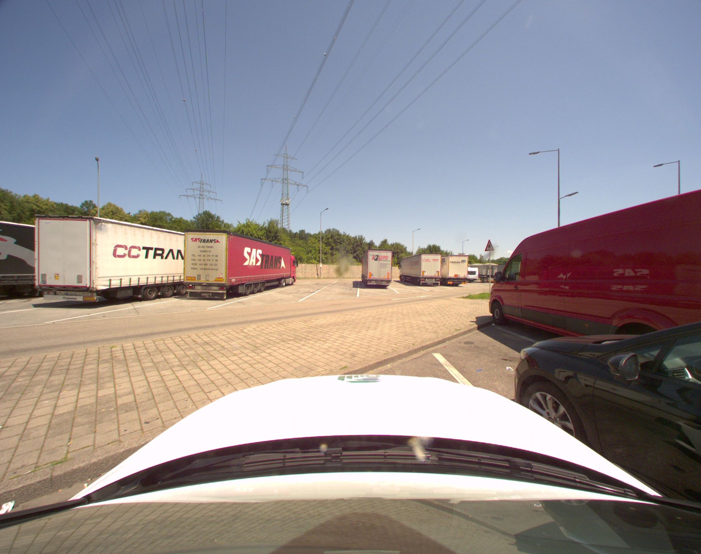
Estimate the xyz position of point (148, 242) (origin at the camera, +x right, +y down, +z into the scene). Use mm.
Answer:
(-11311, -1773, 14362)

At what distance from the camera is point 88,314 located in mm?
10505

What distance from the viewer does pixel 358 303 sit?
14408 mm

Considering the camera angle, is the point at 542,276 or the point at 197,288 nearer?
the point at 542,276

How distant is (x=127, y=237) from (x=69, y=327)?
6.58m

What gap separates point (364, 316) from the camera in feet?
28.9

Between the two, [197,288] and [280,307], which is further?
[197,288]

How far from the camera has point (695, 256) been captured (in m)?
3.07

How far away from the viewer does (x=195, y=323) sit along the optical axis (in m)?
8.40

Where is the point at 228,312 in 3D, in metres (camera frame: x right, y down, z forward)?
(-5.42, 1.54, 11.17)

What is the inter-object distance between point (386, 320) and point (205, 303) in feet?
36.1

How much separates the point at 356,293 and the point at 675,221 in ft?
62.1

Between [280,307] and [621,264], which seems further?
[280,307]

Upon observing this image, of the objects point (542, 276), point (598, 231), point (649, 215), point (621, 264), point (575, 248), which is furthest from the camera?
point (542, 276)

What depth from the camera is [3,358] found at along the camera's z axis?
15.9 feet

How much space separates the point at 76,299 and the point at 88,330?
21.5 feet

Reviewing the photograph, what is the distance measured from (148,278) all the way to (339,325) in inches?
516

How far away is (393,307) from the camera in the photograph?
10888 mm

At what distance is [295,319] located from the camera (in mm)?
8064

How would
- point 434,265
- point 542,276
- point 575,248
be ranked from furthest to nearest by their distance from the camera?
point 434,265, point 542,276, point 575,248

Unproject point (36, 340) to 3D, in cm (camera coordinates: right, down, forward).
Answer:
(-758, 154, 623)

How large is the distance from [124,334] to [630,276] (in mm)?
10706

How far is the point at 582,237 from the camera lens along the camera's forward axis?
480cm
